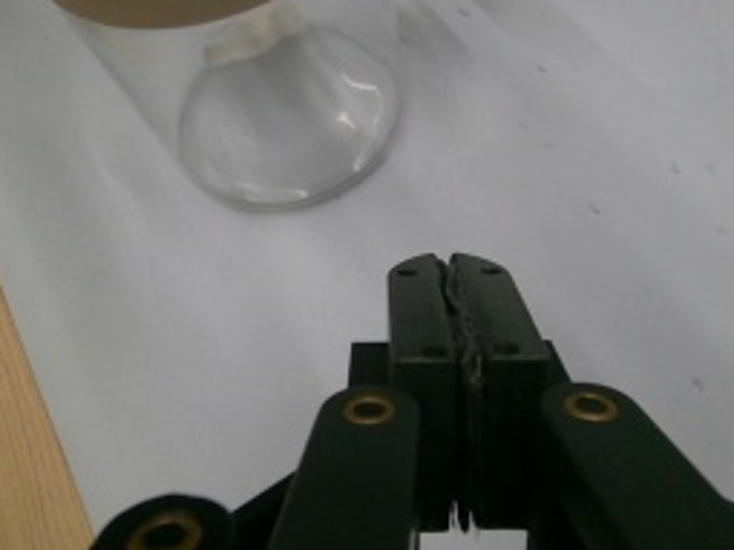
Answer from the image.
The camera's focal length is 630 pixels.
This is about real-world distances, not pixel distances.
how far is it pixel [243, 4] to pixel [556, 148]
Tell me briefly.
Straight-line distance, pixel [243, 4] to pixel [556, 148]: 10.8 centimetres.
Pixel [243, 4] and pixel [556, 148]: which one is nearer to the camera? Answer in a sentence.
Of pixel [556, 148] and pixel [243, 4], the one nearer the lens is pixel [243, 4].
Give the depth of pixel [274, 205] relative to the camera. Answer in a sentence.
Looking through the camera, pixel [274, 205] is about 19.2 centimetres away.
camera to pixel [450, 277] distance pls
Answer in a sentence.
The distance between the lens and pixel [450, 277] is 10.4 centimetres.
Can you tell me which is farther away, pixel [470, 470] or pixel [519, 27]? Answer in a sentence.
Seen from the camera, of pixel [470, 470] and pixel [519, 27] the further one is pixel [519, 27].
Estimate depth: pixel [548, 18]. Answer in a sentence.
Looking through the camera, pixel [548, 18] is about 20.7 centimetres away.
